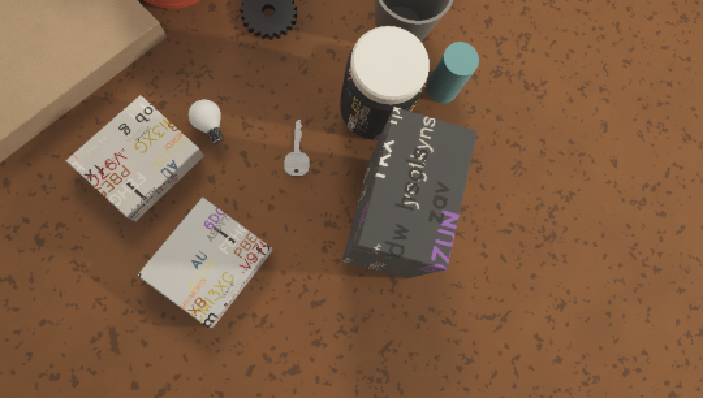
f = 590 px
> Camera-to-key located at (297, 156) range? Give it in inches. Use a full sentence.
The camera's distance to the key located at (297, 156) comes out to 22 inches.
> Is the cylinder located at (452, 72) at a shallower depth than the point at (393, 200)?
nope
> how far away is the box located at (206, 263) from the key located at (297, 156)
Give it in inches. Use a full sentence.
The Euclidean distance from the key located at (297, 156) to the box located at (206, 263) measures 5 inches.
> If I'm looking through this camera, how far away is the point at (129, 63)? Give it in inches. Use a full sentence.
Measured from the camera, the point at (129, 63) is 22 inches away.
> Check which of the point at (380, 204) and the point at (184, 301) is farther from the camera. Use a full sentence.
Comparing the point at (184, 301) and the point at (380, 204), the more distant object is the point at (184, 301).
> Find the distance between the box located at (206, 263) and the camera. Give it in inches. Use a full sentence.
The camera sees the box located at (206, 263) at a depth of 20 inches.
